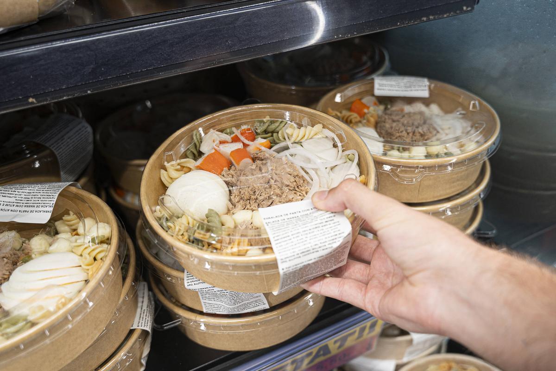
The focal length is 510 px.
(1) Of the salad container seen at column 232, row 237 and the fusilli pasta seen at column 302, row 132, which has the smaller depth?
Solution: salad container
(2) How wide must the gripper open to fit around the kraft paper bowl seen at column 220, row 262, in meters? Digits only.
Solution: 0.128
(3) I'm curious how wide the salad container seen at column 232, row 237 is. (in meters) Digits only.
Solution: 0.141
(4) Would you mind estimating how wide the fusilli pasta seen at column 302, row 132 is, in meters? Digits only.
Solution: 0.010
